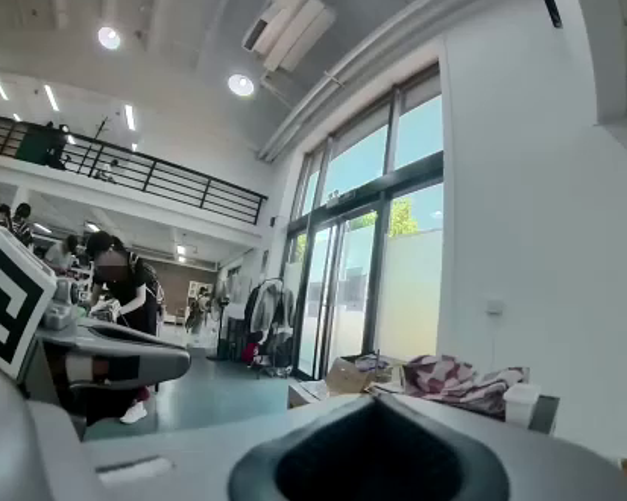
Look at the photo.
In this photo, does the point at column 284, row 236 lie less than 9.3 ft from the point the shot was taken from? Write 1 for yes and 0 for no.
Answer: 0
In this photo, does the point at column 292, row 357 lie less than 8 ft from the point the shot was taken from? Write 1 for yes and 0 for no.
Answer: 0
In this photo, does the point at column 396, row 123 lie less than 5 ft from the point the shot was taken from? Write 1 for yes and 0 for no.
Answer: 0
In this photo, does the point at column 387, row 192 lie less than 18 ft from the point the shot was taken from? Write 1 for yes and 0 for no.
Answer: 1
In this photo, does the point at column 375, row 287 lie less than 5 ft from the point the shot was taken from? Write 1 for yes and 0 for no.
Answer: 0
